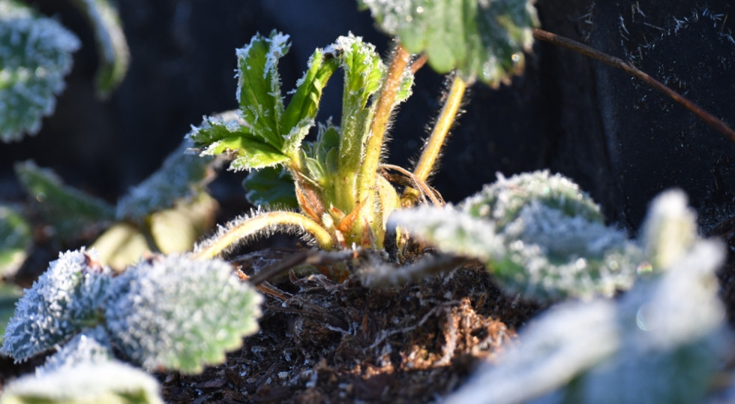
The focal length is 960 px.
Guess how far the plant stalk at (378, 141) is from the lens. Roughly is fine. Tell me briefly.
Maybe 21 cm.
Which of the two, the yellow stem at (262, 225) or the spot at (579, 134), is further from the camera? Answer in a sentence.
The spot at (579, 134) sits farther back.
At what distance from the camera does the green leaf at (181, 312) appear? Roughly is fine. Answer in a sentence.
The camera is 17 cm from the green leaf at (181, 312).
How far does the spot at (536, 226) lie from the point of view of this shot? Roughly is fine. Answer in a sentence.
That's 17 cm.
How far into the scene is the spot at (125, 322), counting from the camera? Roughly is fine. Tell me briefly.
Maybe 17 cm.
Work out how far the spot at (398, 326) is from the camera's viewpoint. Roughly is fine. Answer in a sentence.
I'd estimate 19 cm.
